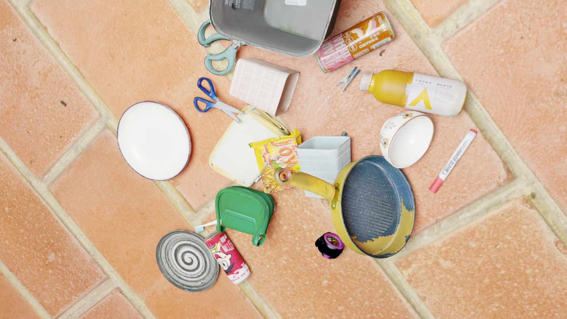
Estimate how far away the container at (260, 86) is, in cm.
82.9
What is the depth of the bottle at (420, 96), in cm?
76.4
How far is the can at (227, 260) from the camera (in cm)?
99.0
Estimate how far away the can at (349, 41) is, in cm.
77.2
